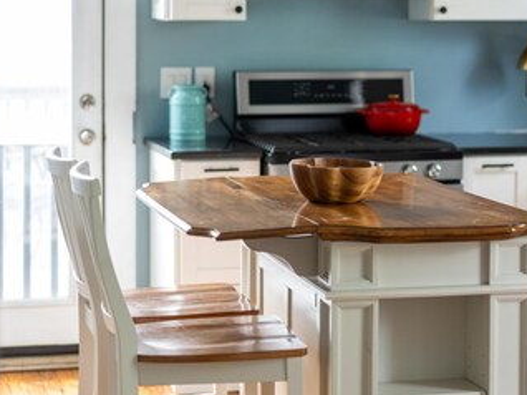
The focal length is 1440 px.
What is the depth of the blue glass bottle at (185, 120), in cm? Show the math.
Edge pixels: (186, 84), (186, 148)
Real span ≈ 23.2 cm
Span in the image = 148 − 84 = 64 px
Distance = focal length × real span / span in the image = 1440 × 23.2 / 64 = 522.0 cm
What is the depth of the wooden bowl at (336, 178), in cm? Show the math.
Edge pixels: (289, 174), (383, 174)
Real span ≈ 22.6 cm
Span in the image = 383 − 289 = 94 px
Distance = focal length × real span / span in the image = 1440 × 22.6 / 94 = 346.2 cm
